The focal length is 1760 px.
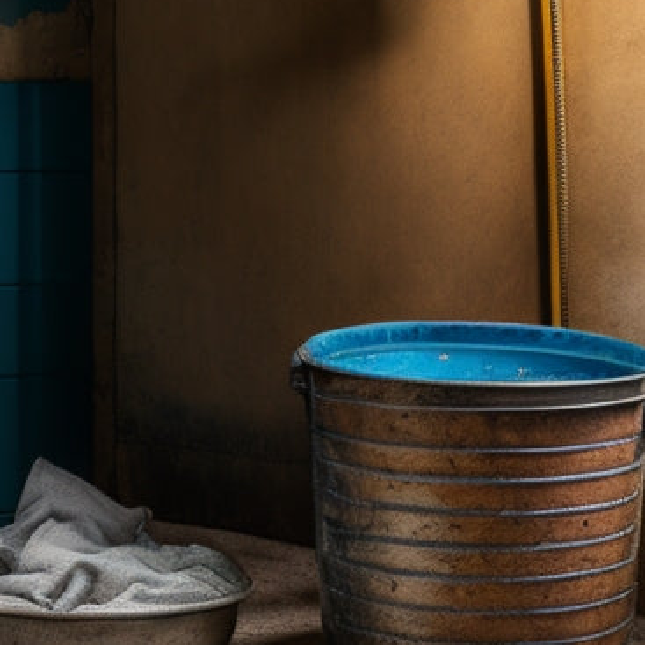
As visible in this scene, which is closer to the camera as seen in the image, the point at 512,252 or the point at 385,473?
the point at 385,473

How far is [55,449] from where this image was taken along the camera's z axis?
4.51 metres

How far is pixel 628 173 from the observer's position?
3.58m

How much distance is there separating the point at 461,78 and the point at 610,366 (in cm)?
81

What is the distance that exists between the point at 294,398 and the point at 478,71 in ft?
3.05

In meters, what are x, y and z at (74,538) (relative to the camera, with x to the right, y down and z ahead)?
(-0.49, 0.43, 3.50)

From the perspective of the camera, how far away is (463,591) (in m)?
3.05

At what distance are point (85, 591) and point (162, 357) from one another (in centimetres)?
132

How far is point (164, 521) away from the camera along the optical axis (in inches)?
177

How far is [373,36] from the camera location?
3.99 metres

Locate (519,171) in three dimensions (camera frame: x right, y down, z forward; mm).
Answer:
(417, -321, 3751)

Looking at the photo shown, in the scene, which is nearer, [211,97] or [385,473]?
[385,473]

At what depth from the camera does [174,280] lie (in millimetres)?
4411

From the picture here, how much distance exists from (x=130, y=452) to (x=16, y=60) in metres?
1.04

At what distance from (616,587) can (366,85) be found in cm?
139

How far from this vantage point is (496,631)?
3.06 meters

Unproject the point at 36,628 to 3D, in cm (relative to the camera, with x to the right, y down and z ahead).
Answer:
(-50, 54, 310)

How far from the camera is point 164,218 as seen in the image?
4424 mm

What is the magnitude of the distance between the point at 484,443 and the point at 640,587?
84cm

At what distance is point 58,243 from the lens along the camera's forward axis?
4.48 metres

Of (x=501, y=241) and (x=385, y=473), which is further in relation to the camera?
(x=501, y=241)
